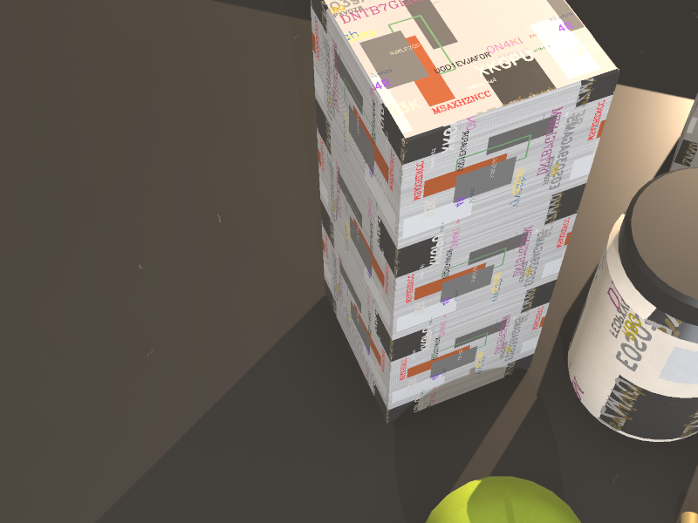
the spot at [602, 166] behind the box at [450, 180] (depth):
215 mm
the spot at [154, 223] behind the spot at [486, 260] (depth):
146 mm
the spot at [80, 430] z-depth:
449 mm
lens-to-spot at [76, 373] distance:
465 mm
